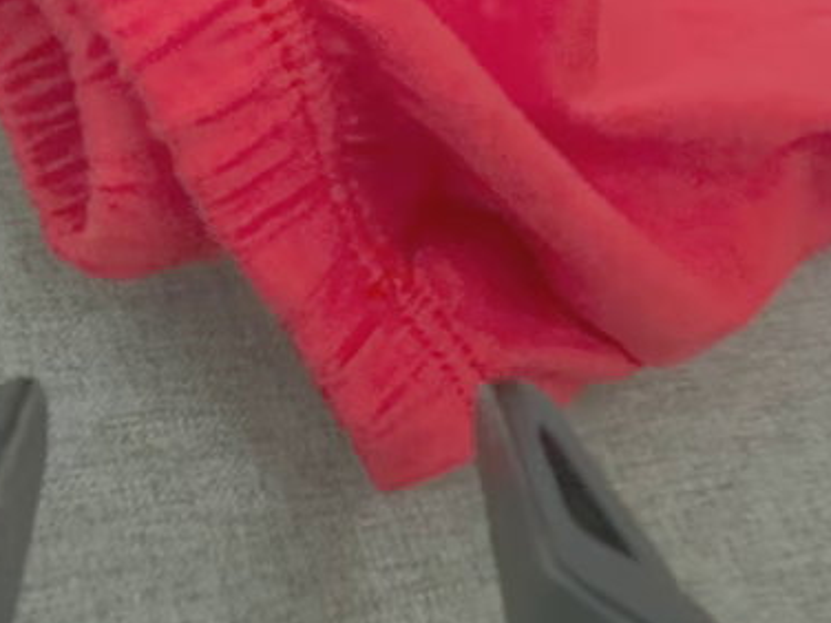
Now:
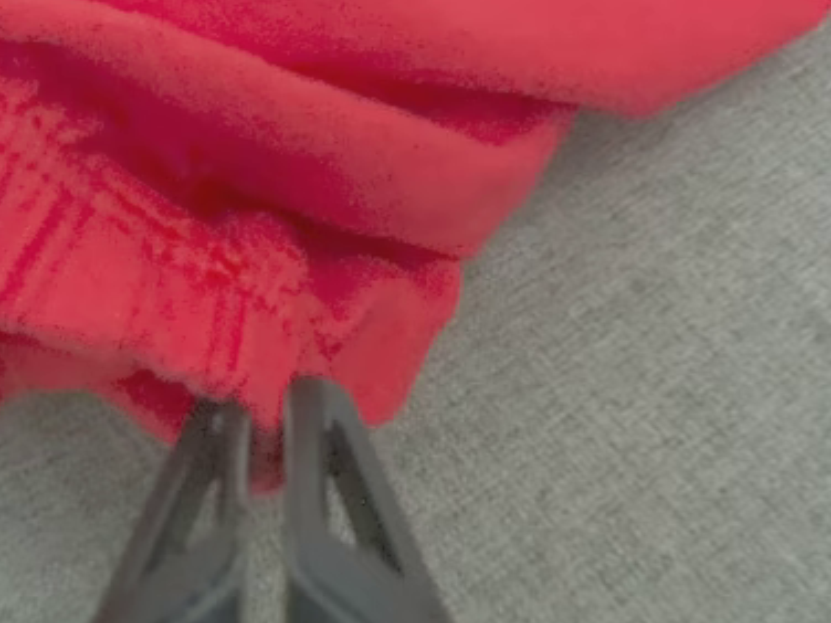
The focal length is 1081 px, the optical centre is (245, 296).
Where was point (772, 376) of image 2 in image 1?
out of view
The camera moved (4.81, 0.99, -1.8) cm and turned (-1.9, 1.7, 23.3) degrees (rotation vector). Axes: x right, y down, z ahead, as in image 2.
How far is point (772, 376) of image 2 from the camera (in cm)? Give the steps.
Match in image 1: out of view, so can't triangulate
Depth ≈ 15.8 cm
